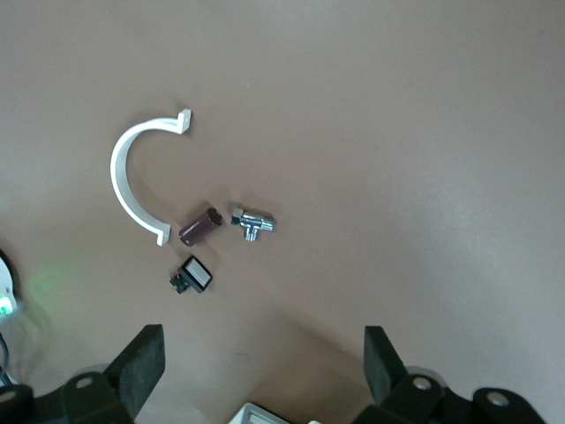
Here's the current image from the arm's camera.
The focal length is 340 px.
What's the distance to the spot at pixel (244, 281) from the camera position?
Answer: 0.533 m
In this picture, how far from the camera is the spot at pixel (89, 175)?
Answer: 0.500 m
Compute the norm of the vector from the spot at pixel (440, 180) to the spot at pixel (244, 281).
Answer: 0.315 m
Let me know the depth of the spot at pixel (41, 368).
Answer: 0.691 m
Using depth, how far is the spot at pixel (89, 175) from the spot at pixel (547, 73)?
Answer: 0.595 m
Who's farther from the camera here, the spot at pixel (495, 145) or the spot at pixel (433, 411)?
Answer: The spot at pixel (495, 145)
